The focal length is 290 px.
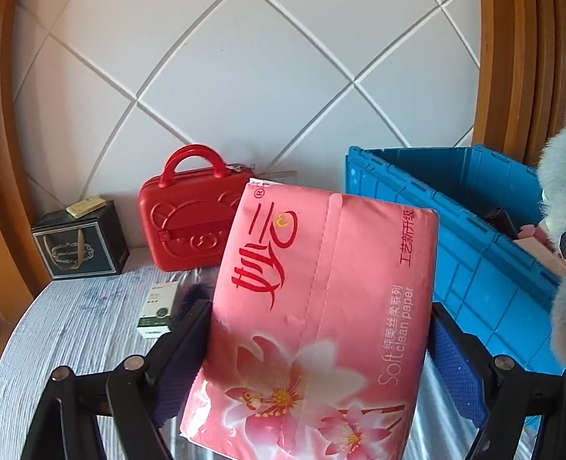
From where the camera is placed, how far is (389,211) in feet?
0.348

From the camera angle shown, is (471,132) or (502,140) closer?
(502,140)

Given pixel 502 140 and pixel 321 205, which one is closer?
pixel 321 205

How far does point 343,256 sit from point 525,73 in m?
1.009

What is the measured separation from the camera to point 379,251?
0.101 m

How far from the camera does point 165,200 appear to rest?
1.973 feet

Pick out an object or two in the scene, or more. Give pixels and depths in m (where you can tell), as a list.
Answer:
- striped table (75, 330)
- blue crate (471, 246): 0.267 m
- dark gift box (80, 246): 0.629 m
- pink tissue pack (322, 310): 0.098 m
- red bear-faced case (191, 213): 0.629 m

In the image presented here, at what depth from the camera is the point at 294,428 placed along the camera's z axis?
0.275 ft

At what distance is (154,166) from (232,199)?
28.8cm

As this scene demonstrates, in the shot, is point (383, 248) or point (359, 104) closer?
point (383, 248)

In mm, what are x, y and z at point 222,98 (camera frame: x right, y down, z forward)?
(-165, -337, 678)

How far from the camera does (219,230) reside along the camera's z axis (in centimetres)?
66.6

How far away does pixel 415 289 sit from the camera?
94 mm

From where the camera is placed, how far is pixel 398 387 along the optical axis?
0.274 feet

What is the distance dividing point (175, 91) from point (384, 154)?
54.5 cm

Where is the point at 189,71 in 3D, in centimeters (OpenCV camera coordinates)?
(-24.9, -40.1, 62.7)

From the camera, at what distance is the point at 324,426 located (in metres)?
0.083

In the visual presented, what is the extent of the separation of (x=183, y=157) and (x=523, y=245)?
2.165 feet
